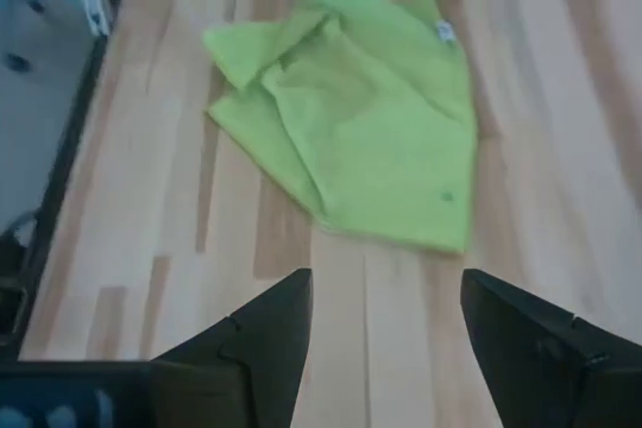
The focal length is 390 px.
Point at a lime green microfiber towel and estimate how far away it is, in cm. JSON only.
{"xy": [345, 111], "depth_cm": 36.6}
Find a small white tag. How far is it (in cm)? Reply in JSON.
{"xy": [446, 31], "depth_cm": 38.7}
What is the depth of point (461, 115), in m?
0.351
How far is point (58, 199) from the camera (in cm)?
35.2
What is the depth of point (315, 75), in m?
0.376
